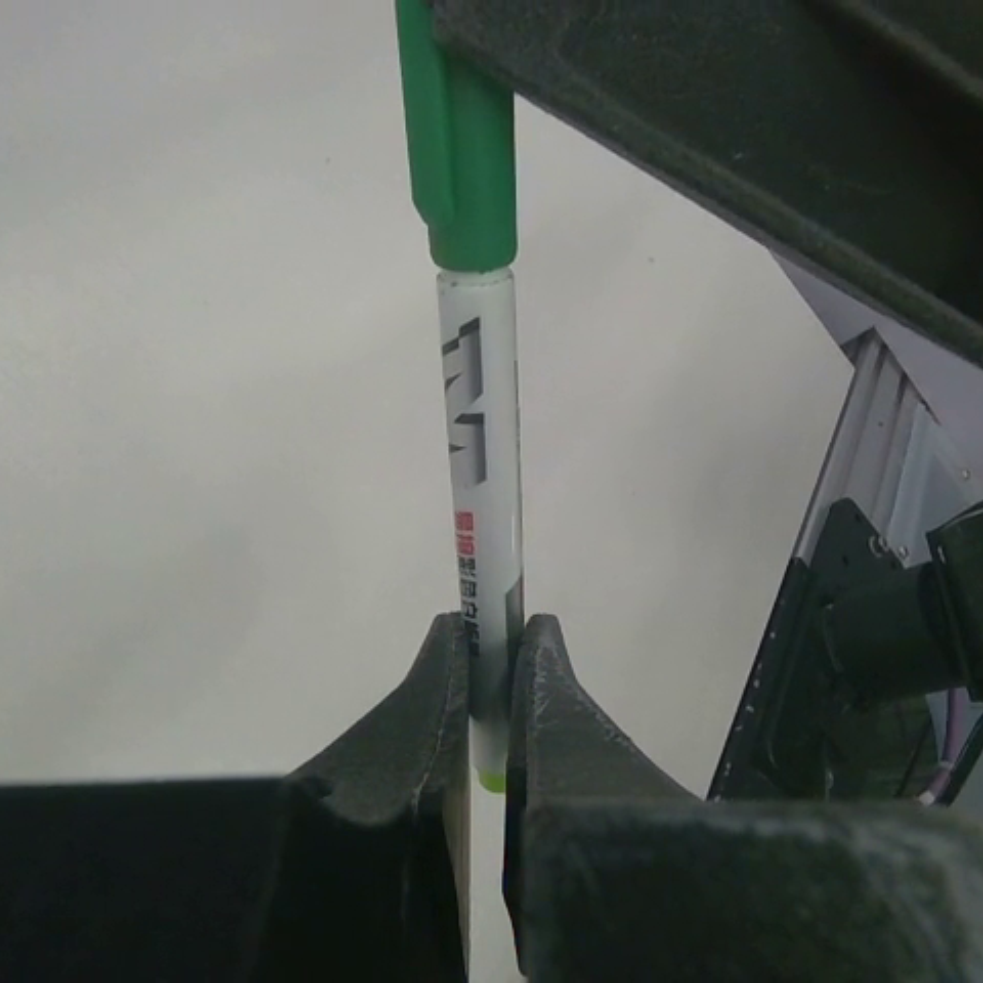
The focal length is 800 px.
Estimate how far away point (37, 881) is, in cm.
3.2
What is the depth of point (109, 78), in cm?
27.1
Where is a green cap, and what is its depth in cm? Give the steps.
Pixel: (457, 111)
Edges: (408, 138), (512, 130)
Span in pixels = √((512 − 408)² + (138 − 130)²) = 104 px
Physical span ≈ 1.2 cm
Depth = focal length × physical span ÷ span in pixels = 800 × 1.2 ÷ 104 = 9.2 cm
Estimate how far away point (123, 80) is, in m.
0.274
